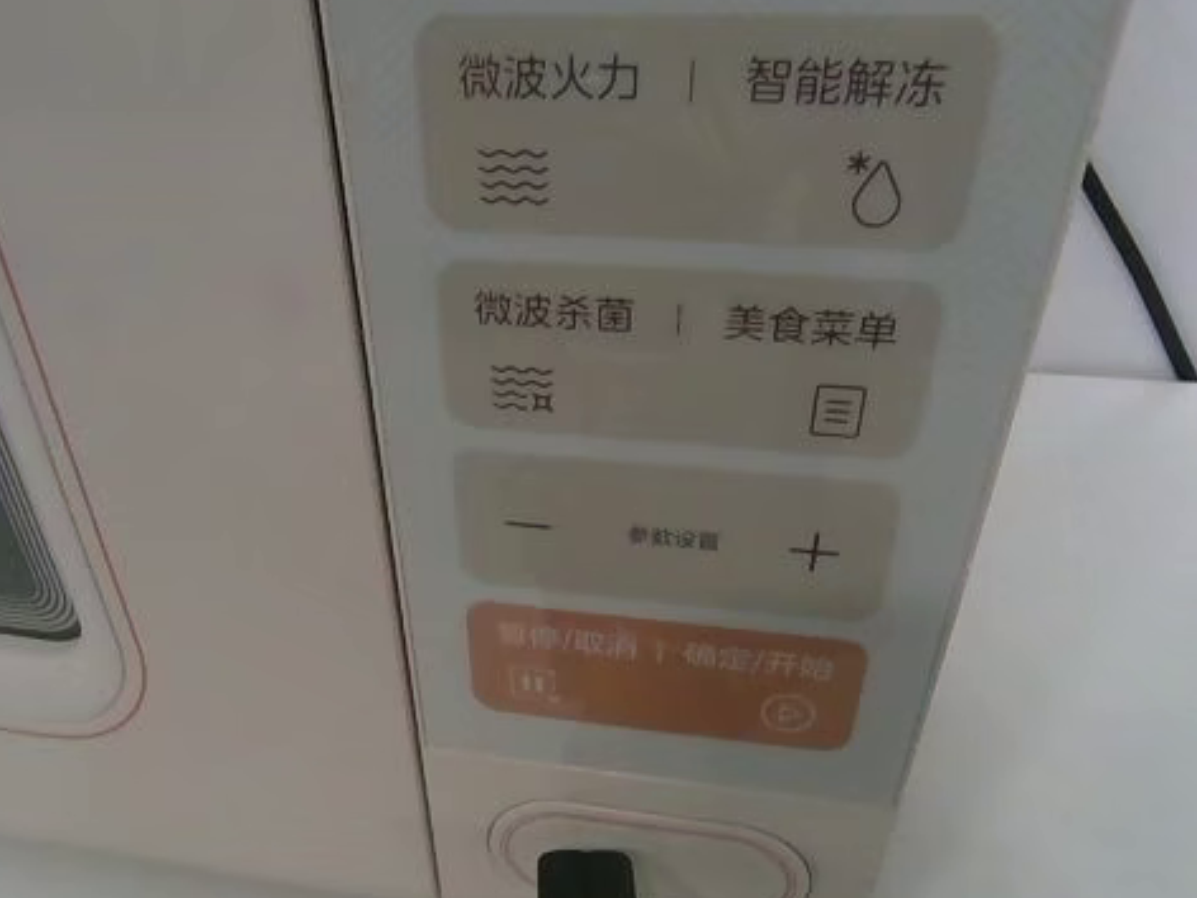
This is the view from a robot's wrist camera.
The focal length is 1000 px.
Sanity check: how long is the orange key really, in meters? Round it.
roughly 0.06 metres
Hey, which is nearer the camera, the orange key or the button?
the orange key
